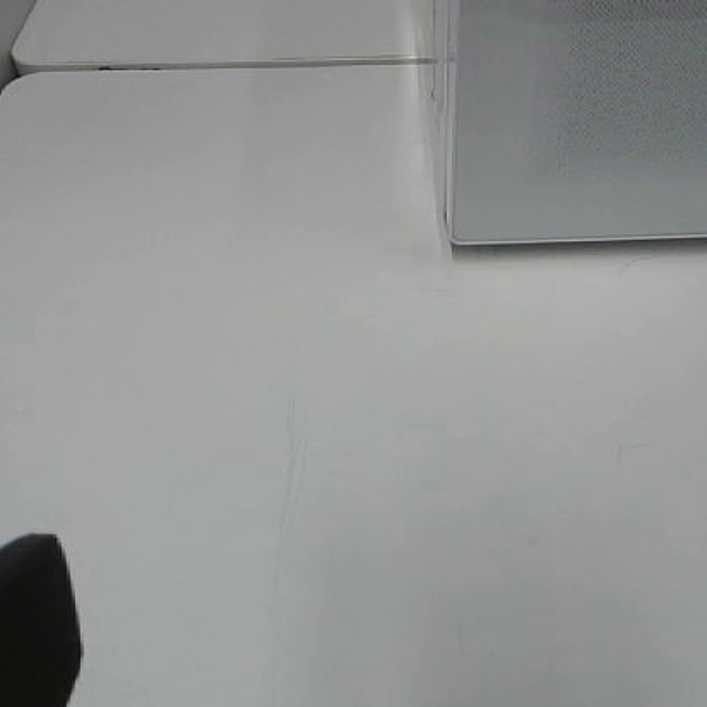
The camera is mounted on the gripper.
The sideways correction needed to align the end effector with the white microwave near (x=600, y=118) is 10.3 centimetres right.
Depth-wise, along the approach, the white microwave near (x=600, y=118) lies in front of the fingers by 36.7 centimetres.
